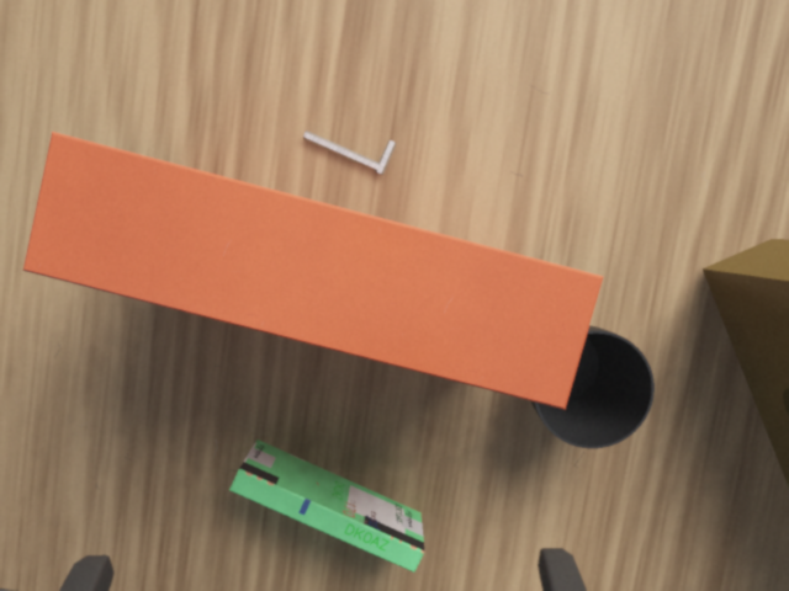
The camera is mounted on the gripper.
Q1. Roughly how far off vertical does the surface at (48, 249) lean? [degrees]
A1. About 90 deg

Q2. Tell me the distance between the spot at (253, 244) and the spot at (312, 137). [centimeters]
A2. About 15 cm

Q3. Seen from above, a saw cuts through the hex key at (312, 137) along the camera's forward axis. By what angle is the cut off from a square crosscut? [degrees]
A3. About 24 deg

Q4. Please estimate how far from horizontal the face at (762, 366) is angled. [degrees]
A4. About 90 deg

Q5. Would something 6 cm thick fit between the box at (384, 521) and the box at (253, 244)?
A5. Yes

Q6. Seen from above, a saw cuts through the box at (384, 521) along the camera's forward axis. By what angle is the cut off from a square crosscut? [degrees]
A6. About 25 deg

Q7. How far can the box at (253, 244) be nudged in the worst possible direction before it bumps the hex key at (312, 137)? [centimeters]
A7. About 2 cm

